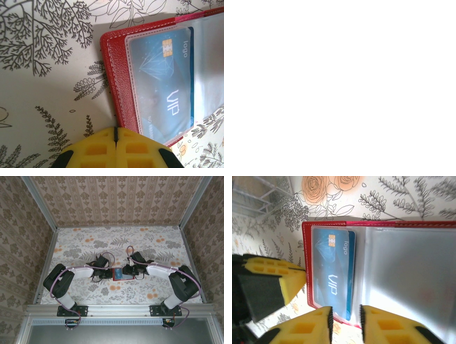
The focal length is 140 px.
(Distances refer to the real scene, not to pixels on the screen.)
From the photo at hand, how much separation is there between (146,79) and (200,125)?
11.0cm

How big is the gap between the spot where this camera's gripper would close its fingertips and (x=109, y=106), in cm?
2.1

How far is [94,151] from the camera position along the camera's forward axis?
0.071 m

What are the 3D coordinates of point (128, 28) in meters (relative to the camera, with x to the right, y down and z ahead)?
(0.009, -0.032, 0.077)

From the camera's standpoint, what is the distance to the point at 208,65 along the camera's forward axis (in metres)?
0.120

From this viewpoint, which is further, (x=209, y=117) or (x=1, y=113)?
(x=209, y=117)

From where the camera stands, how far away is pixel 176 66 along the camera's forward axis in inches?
3.89

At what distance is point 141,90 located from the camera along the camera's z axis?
9.0 centimetres

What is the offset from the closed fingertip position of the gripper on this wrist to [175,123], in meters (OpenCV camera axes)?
(0.050, -0.001, 0.019)

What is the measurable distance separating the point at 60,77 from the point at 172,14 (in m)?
0.092

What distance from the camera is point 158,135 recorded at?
10.7cm

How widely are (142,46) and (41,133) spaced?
2.98 inches

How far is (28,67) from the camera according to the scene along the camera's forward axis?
6.4 cm

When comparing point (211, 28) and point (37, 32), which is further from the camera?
point (211, 28)

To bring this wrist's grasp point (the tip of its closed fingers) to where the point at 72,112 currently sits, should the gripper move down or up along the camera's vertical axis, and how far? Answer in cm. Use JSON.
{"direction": "up", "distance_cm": 1.8}

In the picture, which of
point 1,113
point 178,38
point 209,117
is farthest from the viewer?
point 209,117

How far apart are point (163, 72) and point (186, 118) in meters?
0.054

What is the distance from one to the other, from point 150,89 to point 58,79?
59mm

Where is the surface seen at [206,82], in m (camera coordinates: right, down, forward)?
(0.086, -0.002, 0.125)

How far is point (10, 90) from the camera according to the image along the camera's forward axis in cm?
6.2

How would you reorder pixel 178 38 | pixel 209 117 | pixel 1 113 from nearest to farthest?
1. pixel 1 113
2. pixel 178 38
3. pixel 209 117

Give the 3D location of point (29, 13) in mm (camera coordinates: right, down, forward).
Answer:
(-37, -31, 60)

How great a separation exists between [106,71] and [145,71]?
2.6 cm

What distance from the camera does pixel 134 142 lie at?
70mm

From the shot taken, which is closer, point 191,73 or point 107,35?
point 107,35

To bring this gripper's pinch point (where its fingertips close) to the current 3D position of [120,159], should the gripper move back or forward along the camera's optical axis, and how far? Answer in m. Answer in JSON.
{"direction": "back", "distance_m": 0.037}

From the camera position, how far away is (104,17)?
77 mm
